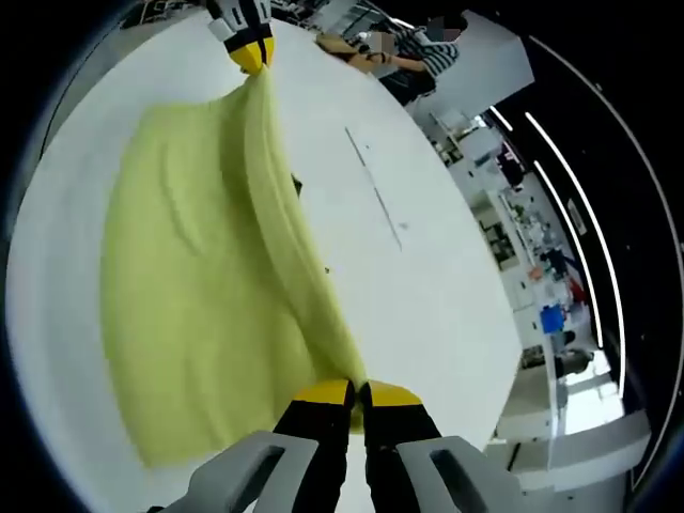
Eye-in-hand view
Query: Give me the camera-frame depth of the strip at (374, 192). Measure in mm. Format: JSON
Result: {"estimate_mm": 365}
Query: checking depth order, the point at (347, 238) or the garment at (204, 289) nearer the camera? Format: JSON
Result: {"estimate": "garment at (204, 289)"}
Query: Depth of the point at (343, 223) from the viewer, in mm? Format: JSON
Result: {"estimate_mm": 284}
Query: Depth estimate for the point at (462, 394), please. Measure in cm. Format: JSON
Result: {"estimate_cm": 31.6}
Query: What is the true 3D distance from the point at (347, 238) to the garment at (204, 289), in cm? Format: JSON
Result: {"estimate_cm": 18.2}
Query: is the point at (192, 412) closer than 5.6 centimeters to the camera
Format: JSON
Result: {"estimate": false}
